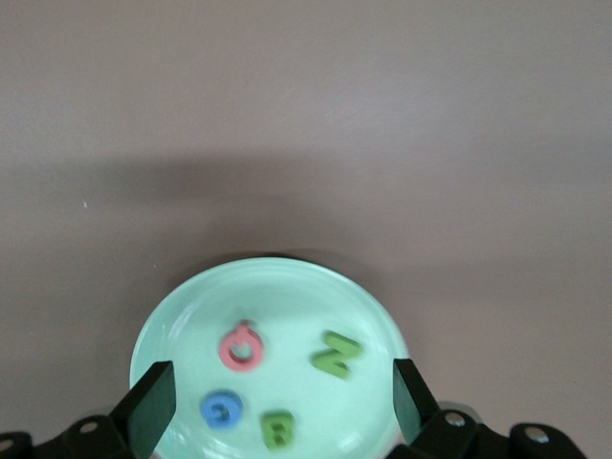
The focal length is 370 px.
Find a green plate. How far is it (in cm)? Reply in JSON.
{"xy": [316, 399], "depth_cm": 28.7}
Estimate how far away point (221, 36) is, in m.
0.235
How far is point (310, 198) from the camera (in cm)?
25.8
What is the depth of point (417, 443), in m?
0.092
